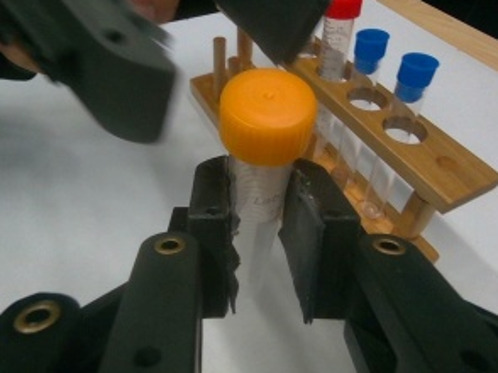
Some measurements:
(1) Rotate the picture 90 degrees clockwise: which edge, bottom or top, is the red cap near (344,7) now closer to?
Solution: bottom
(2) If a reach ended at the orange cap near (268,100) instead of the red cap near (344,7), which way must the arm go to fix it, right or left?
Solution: right
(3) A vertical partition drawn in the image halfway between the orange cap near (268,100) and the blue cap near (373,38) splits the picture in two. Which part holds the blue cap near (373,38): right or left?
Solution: right
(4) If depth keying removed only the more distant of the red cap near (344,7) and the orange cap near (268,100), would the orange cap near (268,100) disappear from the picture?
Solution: no
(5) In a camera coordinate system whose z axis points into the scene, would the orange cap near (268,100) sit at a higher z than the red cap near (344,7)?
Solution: no
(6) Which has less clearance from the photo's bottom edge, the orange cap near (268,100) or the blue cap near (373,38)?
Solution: the orange cap
